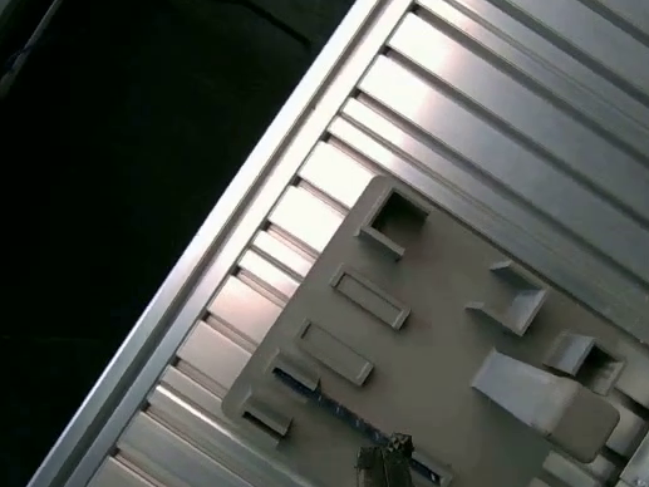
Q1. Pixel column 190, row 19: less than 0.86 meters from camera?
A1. no

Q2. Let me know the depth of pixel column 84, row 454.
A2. 0.36 meters

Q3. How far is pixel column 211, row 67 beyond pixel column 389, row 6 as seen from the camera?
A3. 0.86 meters

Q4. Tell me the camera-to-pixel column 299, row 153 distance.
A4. 0.38 meters

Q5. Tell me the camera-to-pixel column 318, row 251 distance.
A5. 0.37 meters

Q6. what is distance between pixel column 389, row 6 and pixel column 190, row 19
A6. 1.03 meters

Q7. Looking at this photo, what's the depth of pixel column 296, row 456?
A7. 0.35 meters

